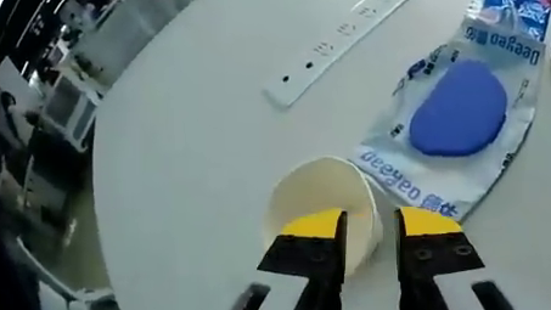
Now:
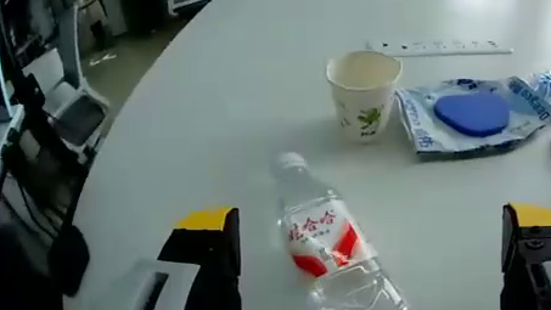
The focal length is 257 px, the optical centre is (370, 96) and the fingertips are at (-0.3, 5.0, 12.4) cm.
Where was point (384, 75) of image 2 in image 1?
[342, 186]
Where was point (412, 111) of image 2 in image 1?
[397, 179]
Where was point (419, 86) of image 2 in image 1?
[374, 126]
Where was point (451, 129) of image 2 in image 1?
[456, 159]
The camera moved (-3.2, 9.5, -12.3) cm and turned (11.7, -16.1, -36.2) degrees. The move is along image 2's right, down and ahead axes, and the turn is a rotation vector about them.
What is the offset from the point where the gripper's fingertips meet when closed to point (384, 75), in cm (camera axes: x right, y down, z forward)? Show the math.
Match in image 1: (342, 186)
Lens distortion: small
Without the rotation = (342, 186) rotated by (-11.7, 16.1, 36.2) degrees = (343, 229)
Shift in y = 229 - 75 = 154 px
Pixels from centre = 229 - 96 = 133 px
Depth = (focal length × move down - pixels from centre × move ahead) / shift = (257 × 9.5 - 133 × (-12.3)) / 154 = (2441.5 - (-1635.9)) / 154 = 4077.4 / 154 = 26.5 cm
Right of the camera = (x - centre x) × depth / focal length = (384 - 370) × 26.5 / 257 = 1.4 cm
Down from the camera = (y - centre y) × depth / focal length = (75 - 96) × 26.5 / 257 = -2.2 cm
Offset = (right, down, depth) - fingertips = (1.4, -2.2, 26.5) - (-0.3, 5.0, 12.4) = (1.7, -7.2, 14.1) cm
Between the fingers? no
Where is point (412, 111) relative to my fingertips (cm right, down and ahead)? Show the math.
Match in image 1: (397, 179)
Lens distortion: small
Without the rotation = (397, 179) rotated by (-11.7, 16.1, 36.2) degrees = (394, 268)
Shift in y = 268 - 111 = 157 px
Pixels from centre = 268 - 96 = 172 px
Depth = (focal length × move down - pixels from centre × move ahead) / shift = (257 × 9.5 - 172 × (-12.3)) / 157 = (2441.5 - (-2115.6)) / 157 = 4557.1 / 157 = 29.0 cm
Right of the camera = (x - centre x) × depth / focal length = (412 - 370) × 29.0 / 257 = 4.7 cm
Down from the camera = (y - centre y) × depth / focal length = (111 - 96) × 29.0 / 257 = 1.7 cm
Offset = (right, down, depth) - fingertips = (4.7, 1.7, 29.0) - (-0.3, 5.0, 12.4) = (5.0, -3.3, 16.6) cm
Between the fingers? no
